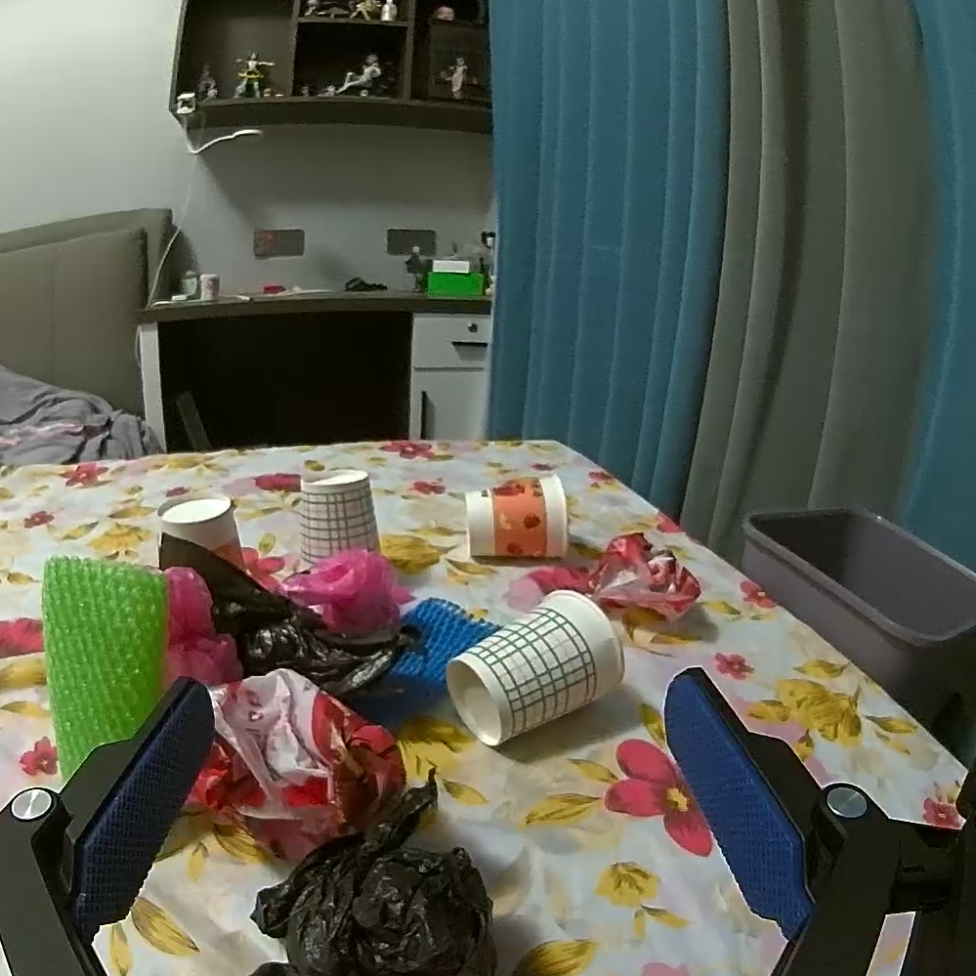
<question>width of the red-patterned paper cup seen at (520, 519)? I need it in cm. Answer in a sentence.</question>
<answer>The span of the red-patterned paper cup seen at (520, 519) from edge to edge is 8.0 cm.</answer>
<question>What distance separates the black plastic bag seen at (378, 919) from the camera? I need it in cm. Answer in a sentence.</question>
<answer>The depth of the black plastic bag seen at (378, 919) is 15.5 cm.</answer>
<question>How far is the grey bin from where the picture was taken? I need it in cm. Answer in a sentence.</question>
<answer>The camera is separated from the grey bin by 51.5 cm.</answer>
<question>Say the depth of the floral bedspread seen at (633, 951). I need it in cm. Answer in a sentence.</question>
<answer>The depth at the floral bedspread is 18.4 cm.</answer>
